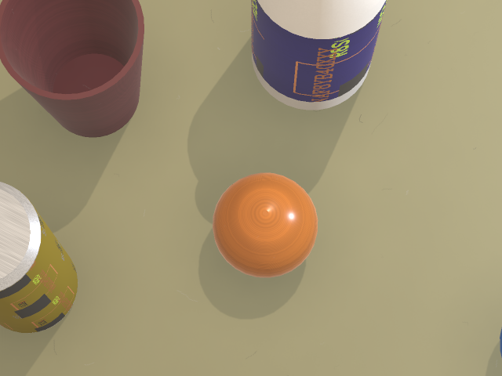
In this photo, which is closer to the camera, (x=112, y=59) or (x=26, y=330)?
(x=26, y=330)

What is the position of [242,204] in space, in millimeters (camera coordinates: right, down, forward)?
(-4, 9, 665)

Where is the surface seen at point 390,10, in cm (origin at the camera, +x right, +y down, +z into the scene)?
(8.1, -10.3, 74.8)

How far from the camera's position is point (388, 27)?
74.6 centimetres

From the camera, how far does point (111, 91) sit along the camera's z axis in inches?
25.17

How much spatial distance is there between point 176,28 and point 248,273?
15.8cm

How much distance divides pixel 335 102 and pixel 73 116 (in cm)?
15.2

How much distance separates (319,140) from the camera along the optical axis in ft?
2.391

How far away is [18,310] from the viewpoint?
629 mm

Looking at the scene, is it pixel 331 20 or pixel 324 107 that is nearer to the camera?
pixel 331 20

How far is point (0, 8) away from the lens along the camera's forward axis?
2.100ft

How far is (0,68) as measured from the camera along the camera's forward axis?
29.13 inches

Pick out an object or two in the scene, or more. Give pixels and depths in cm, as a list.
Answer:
- ball (265,225): 66.0 cm

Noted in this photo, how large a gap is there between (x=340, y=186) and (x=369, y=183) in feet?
0.054

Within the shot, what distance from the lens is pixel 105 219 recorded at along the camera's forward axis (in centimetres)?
71.8

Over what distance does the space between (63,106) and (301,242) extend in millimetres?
141

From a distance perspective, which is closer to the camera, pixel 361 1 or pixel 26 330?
pixel 361 1

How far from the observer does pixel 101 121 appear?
2.261 feet
